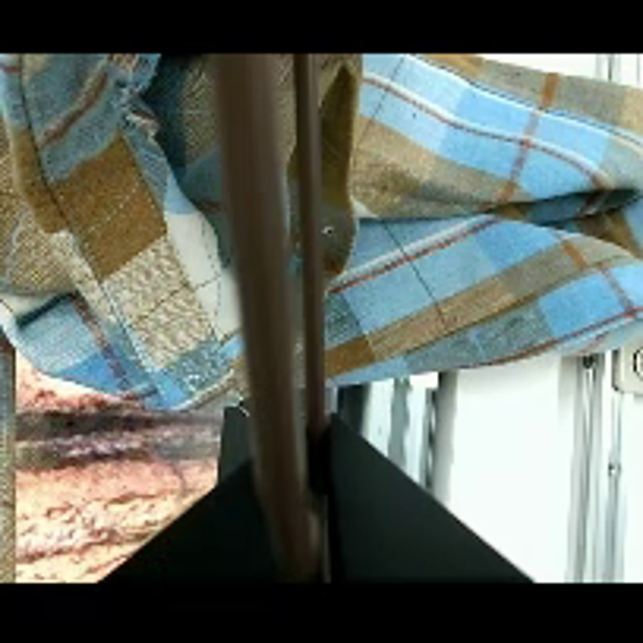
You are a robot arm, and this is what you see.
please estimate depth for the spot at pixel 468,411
36.4 centimetres.

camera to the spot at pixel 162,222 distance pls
24.6 centimetres.

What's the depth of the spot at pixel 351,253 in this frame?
29.9 centimetres.

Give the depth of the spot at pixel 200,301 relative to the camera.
24.9 centimetres.

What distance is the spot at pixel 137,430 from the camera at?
29.9 centimetres.

